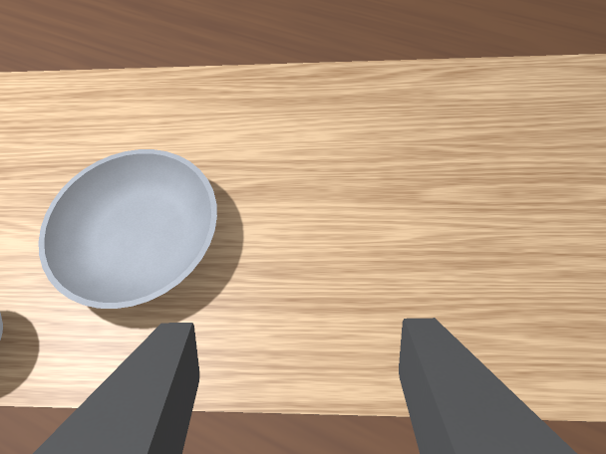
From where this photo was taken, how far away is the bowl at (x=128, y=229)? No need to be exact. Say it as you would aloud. Twenty-seven centimetres
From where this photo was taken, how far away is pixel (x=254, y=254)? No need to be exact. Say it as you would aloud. Twenty-seven centimetres
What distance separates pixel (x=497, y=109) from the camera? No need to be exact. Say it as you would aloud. Thirty centimetres
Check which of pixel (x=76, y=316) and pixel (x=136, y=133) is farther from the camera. Pixel (x=136, y=133)
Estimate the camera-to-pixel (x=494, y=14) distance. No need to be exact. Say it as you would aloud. Thirty-four centimetres
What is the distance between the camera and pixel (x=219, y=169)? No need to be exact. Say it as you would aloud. Twenty-nine centimetres
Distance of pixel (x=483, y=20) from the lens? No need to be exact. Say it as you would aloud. Thirty-three centimetres
